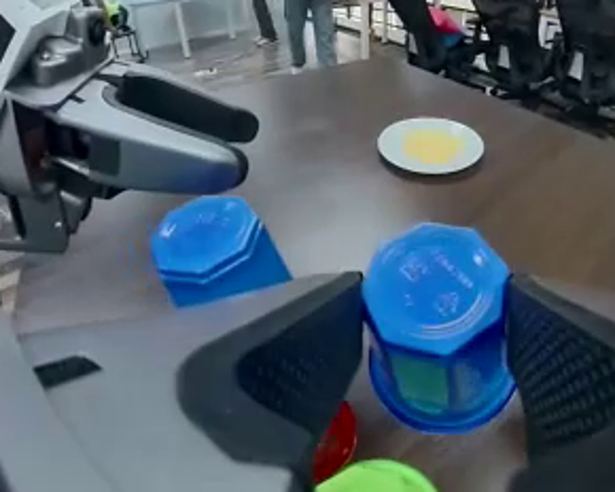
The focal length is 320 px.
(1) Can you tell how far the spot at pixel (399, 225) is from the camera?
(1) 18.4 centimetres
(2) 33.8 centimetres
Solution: (2)
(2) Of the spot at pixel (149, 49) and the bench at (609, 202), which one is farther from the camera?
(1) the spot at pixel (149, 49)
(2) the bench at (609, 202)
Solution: (1)
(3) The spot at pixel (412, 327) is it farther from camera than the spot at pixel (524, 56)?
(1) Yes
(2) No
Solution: (2)
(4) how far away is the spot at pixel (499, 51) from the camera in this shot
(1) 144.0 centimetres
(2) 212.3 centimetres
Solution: (1)
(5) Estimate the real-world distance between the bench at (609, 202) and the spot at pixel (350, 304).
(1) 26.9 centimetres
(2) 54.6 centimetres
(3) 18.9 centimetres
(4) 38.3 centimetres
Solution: (4)
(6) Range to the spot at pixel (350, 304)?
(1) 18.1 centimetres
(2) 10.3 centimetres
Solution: (2)
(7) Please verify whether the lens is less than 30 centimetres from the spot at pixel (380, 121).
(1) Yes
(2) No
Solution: (2)
